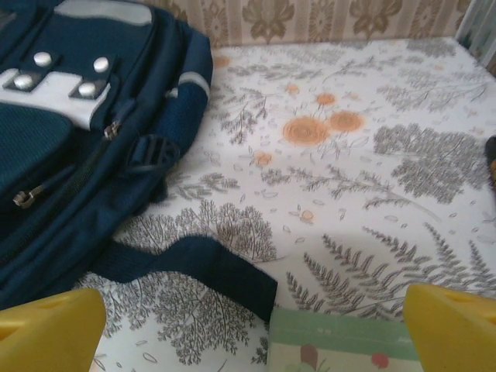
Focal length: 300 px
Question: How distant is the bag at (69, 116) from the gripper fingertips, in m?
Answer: About 0.231 metres.

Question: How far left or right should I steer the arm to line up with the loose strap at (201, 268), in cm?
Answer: Left 2.5 centimetres.

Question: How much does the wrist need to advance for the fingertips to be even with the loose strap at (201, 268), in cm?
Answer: About 5.2 centimetres.

